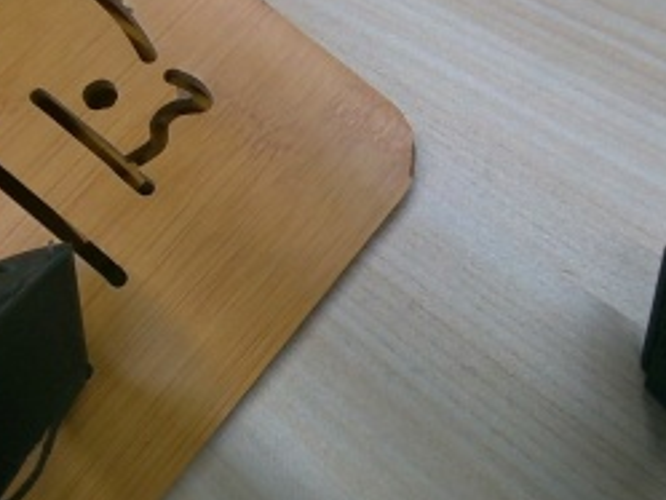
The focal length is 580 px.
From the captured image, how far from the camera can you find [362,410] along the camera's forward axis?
0.325 feet

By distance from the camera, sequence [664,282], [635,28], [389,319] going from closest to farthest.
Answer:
[664,282] < [389,319] < [635,28]

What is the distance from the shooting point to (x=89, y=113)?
94 millimetres

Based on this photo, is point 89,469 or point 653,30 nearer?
point 89,469

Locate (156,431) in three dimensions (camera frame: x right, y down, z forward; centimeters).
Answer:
(-2.8, 2.9, 9.3)

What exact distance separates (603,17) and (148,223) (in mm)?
106

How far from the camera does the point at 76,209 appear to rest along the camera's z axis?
0.090 meters

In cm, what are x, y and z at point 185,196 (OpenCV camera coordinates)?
(-2.4, -0.9, 9.2)

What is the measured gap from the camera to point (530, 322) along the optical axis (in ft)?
0.338

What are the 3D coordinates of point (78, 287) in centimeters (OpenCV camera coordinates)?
(-3.9, 0.6, 8.8)

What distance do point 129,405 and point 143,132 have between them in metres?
0.044

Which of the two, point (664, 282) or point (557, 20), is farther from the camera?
point (557, 20)

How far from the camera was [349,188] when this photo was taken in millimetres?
107

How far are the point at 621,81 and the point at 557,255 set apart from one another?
0.042 meters

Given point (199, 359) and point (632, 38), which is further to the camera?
point (632, 38)

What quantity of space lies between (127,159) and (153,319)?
0.027m

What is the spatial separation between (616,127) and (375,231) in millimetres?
53

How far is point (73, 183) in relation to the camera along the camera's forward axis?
9.1 centimetres

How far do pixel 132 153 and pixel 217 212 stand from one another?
0.67 inches

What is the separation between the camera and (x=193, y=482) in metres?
0.096

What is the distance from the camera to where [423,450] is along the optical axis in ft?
0.316

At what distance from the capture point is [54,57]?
0.095 meters

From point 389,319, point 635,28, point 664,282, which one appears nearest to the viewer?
point 664,282
